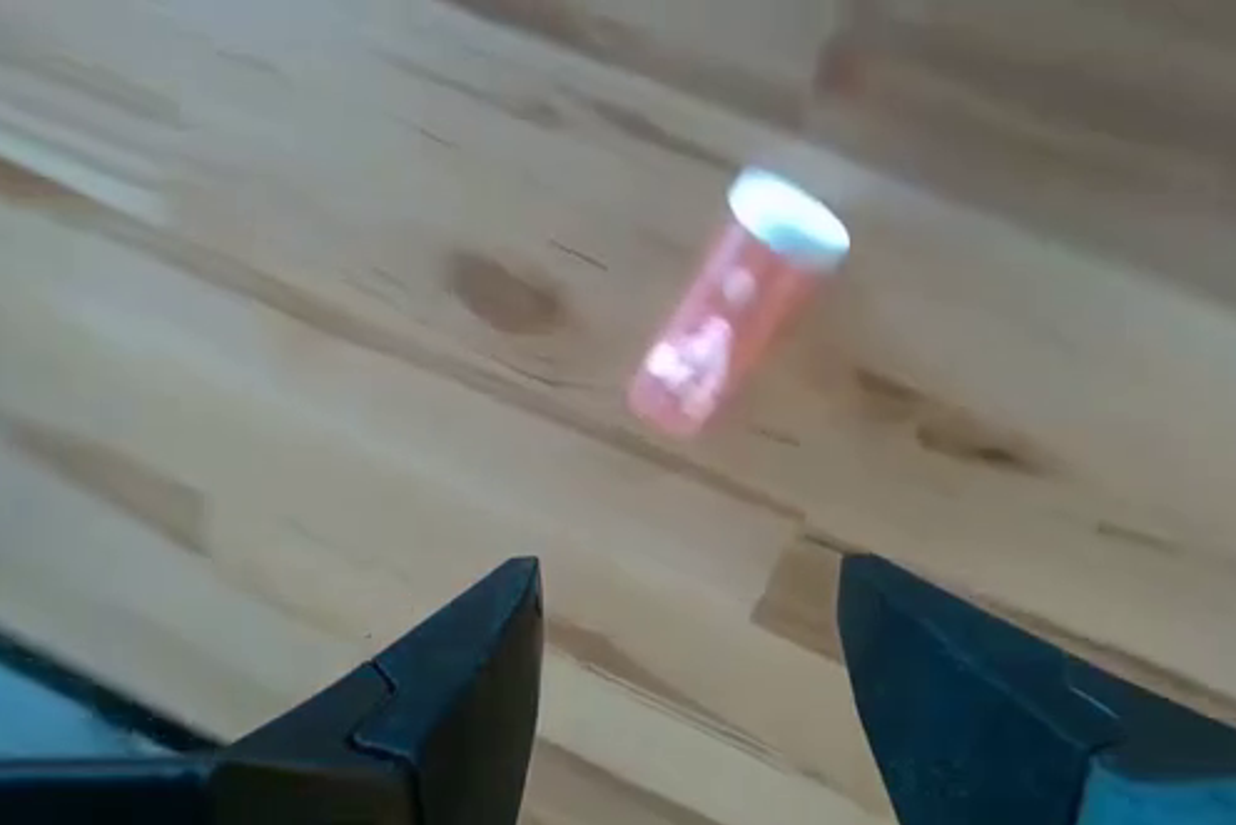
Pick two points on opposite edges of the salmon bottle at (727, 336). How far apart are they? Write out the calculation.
Real span ≈ 7.2 cm
Opposite edges: (677, 435), (804, 189)
Apparent span = √((804 - 677)² + (435 - 189)²) = 277 px
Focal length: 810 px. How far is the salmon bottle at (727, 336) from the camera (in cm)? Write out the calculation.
Depth = focal length · real span / apparent span = 810 · 7.2 / 277 = 21.1 cm
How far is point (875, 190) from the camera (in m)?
0.183
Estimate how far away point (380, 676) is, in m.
0.070
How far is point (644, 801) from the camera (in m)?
0.297
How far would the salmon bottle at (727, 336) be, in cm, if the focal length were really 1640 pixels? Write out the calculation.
Depth = focal length · real span / apparent span = 1640 · 7.2 / 277 = 42.6 cm
